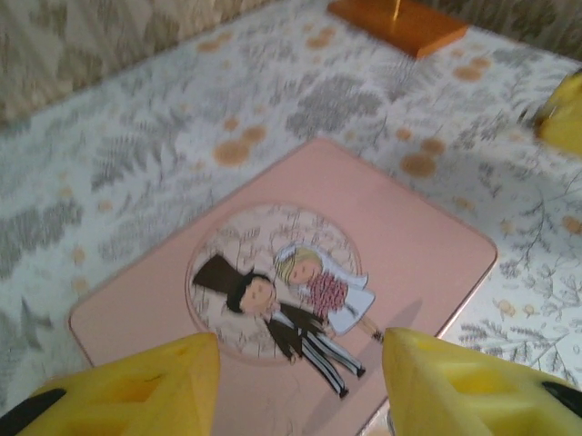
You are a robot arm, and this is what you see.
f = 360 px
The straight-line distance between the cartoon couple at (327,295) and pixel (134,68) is 0.51m.
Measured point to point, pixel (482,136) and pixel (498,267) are 0.19m apart.
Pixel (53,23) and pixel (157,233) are 0.34m apart.
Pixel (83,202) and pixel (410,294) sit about 0.36m from each other.
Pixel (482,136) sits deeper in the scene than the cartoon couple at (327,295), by 0.21m.
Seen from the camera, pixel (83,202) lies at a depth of 0.39m.
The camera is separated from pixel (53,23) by 0.46m.
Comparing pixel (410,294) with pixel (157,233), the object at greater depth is pixel (157,233).
